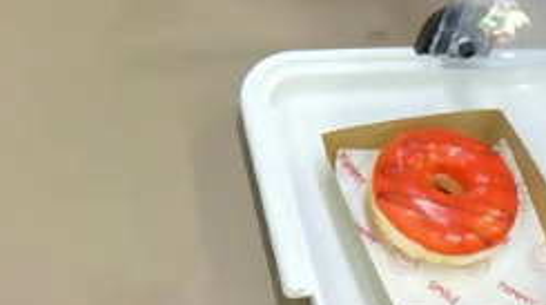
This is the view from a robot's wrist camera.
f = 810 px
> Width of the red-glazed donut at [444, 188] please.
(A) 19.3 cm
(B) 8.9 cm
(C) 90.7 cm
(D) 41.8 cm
(B) 8.9 cm
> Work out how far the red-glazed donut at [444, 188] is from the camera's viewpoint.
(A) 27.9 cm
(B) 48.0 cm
(B) 48.0 cm
